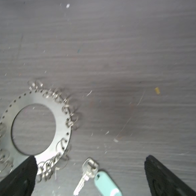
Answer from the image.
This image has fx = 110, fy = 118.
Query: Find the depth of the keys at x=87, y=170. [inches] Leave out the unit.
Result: 7.0
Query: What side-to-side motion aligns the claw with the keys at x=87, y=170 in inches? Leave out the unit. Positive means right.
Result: -0.2
